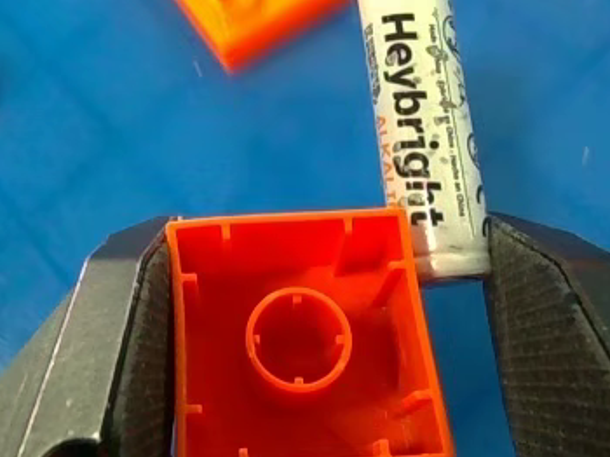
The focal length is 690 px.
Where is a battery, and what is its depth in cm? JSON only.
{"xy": [431, 109], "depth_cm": 10.7}
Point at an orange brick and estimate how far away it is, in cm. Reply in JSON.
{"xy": [307, 368], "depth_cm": 9.8}
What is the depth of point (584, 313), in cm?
7.1
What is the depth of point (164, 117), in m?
0.147
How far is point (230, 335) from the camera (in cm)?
9.7
